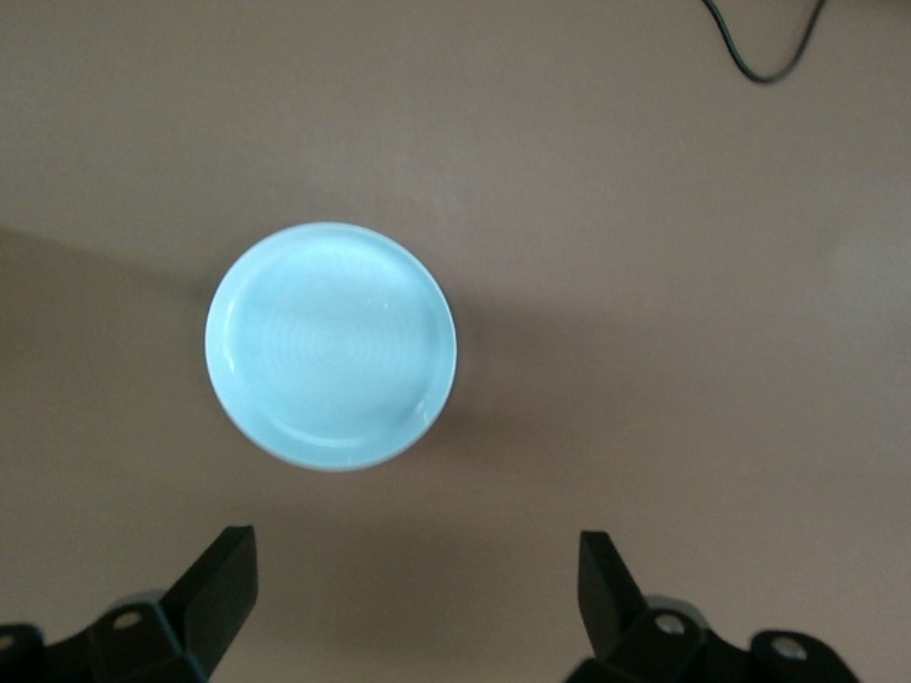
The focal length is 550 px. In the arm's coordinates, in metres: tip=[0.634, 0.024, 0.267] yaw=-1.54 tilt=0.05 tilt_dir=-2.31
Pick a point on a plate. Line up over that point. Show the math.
Plate: pixel (330, 330)
Spot straight below the gripper: (428, 369)
Offset right in the image ≈ -0.074 m
Offset up in the image ≈ 0.031 m
Image right, in the arm's axes = (cos(yaw), sin(yaw)) = (cos(-1.54), sin(-1.54)) = (0.031, -1.000)
Image up, in the arm's axes = (-sin(yaw), cos(yaw)) = (1.000, 0.031)
Move = offset right × image right + offset up × image up = -0.074 × (0.031, -1.000) + 0.031 × (1.000, 0.031) = (0.029, 0.075) m
Target = tip + move = (0.634, 0.024) + (0.029, 0.075) = (0.663, 0.099) m
Length of the move = √(0.029² + 0.075²) = 0.080 m
Lined up already (within 0.02 m)? 0.080 ≥ 0.02, so no
